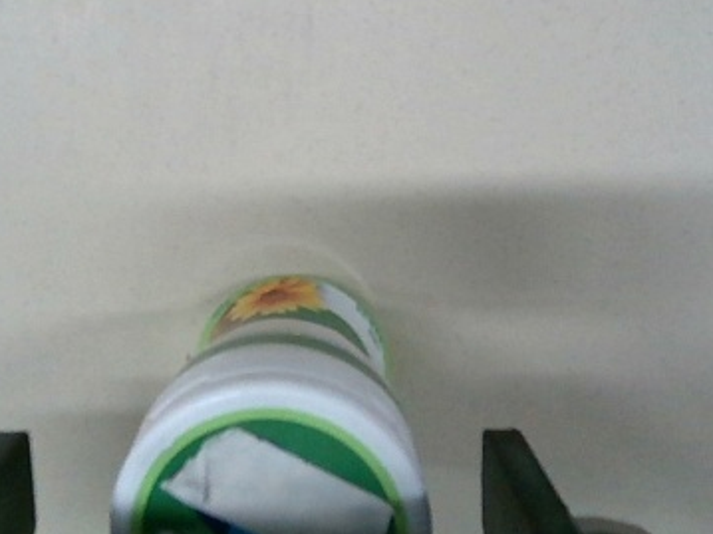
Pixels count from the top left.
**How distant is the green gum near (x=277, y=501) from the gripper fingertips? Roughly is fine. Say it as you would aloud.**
twenty-nine millimetres

